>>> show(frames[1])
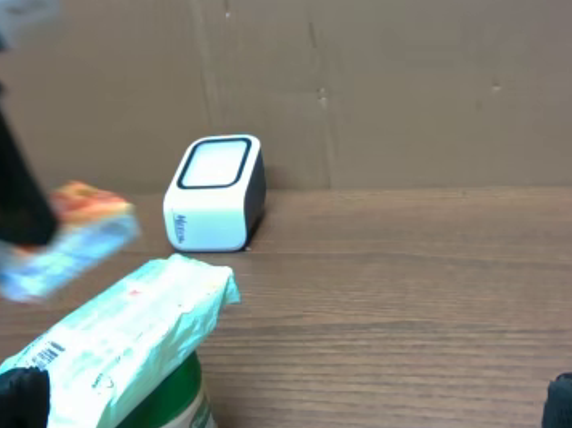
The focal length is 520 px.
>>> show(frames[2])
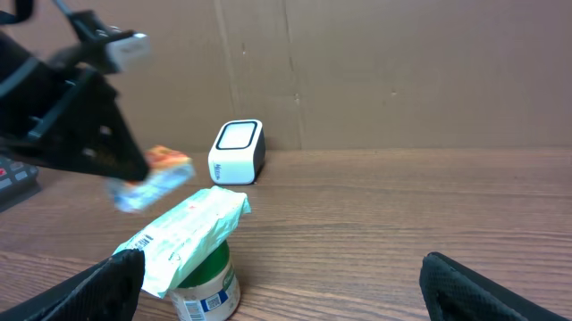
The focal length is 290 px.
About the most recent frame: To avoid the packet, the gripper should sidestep right.
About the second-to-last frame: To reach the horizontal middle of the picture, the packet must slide right.
